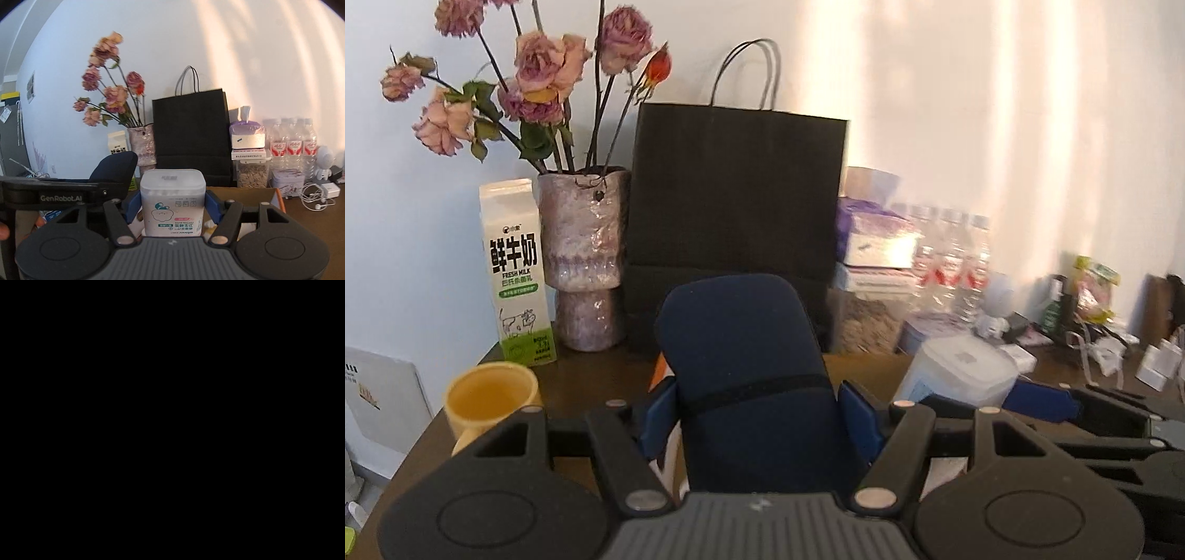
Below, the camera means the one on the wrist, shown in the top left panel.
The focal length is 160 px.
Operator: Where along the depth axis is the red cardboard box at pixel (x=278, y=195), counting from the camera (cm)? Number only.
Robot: 29.7
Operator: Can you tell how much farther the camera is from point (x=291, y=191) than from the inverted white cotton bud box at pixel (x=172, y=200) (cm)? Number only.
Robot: 25.8
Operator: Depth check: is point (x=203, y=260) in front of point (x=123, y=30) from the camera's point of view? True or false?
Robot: true
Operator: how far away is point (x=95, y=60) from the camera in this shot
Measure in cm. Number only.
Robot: 44.4
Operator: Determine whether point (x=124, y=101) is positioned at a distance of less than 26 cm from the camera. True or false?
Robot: false
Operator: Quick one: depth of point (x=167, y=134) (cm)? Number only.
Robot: 53.9
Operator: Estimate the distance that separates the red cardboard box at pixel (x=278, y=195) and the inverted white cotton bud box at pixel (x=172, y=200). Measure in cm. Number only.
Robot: 30.2
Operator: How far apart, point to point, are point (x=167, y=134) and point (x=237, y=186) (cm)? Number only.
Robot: 28.9
